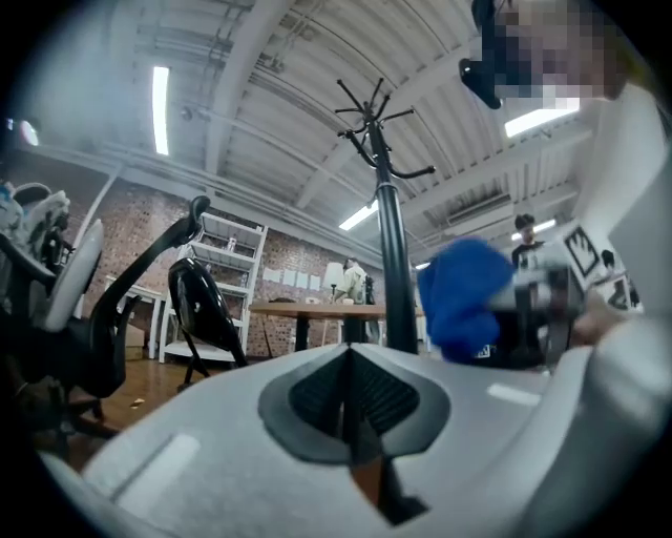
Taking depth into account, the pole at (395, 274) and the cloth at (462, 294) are 0.16 m apart.
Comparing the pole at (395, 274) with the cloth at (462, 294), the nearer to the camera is the cloth.
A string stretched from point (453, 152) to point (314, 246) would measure 2.89 m.
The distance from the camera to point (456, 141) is 1.51 m.
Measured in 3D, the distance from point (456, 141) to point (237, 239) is 3.41 m.
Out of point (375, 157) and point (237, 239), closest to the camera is point (375, 157).
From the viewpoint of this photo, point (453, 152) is 1.69 m away.
